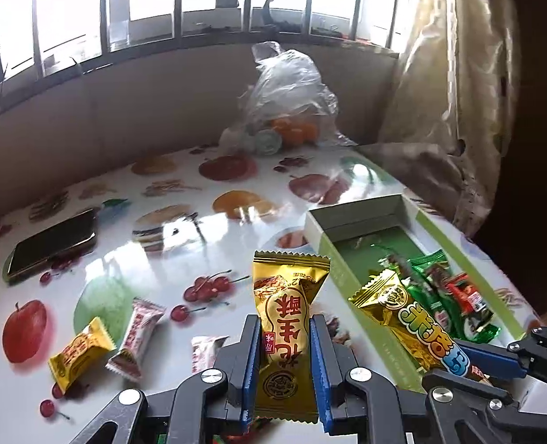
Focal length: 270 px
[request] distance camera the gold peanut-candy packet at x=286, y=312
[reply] Around 0.11 m.
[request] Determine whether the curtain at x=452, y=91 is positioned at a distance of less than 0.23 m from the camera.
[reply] No.
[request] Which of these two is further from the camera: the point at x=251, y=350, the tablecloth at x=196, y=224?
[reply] The tablecloth at x=196, y=224.
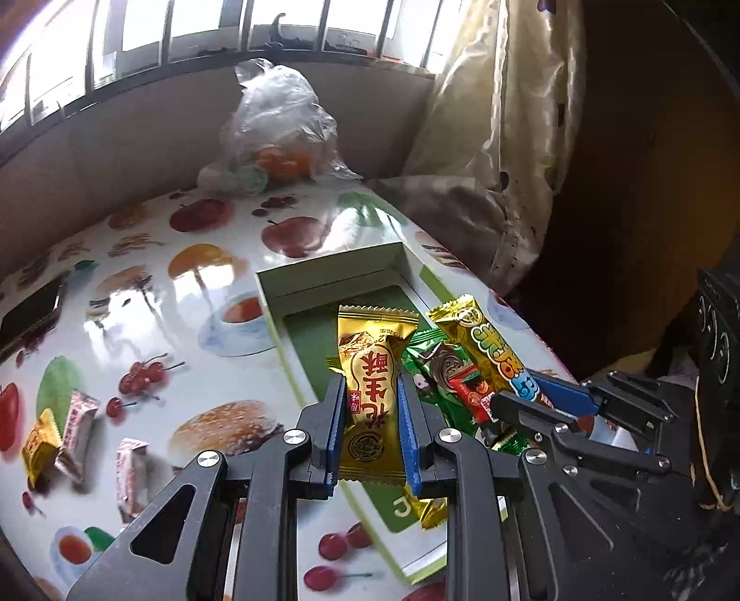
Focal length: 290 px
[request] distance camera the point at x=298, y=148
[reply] Around 0.33 m.
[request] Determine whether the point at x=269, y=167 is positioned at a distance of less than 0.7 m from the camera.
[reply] Yes.
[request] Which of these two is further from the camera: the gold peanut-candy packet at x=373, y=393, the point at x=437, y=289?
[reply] The point at x=437, y=289.
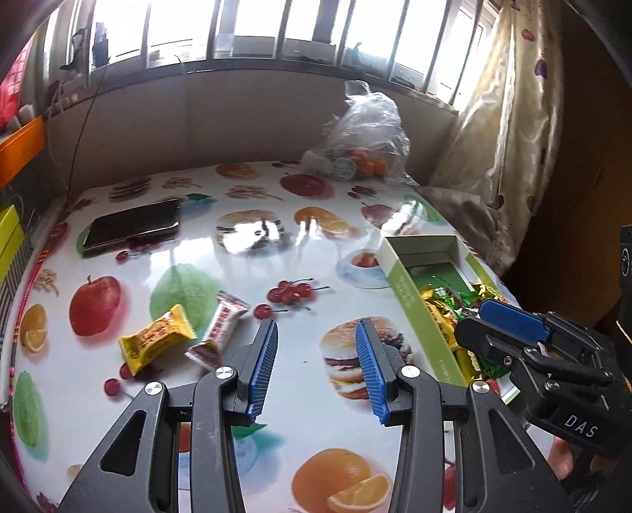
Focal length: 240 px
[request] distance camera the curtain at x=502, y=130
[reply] Around 0.46 m.
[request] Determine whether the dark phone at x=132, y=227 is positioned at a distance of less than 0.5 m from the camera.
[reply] Yes.
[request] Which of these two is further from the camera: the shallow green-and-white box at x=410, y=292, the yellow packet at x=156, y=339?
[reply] The shallow green-and-white box.
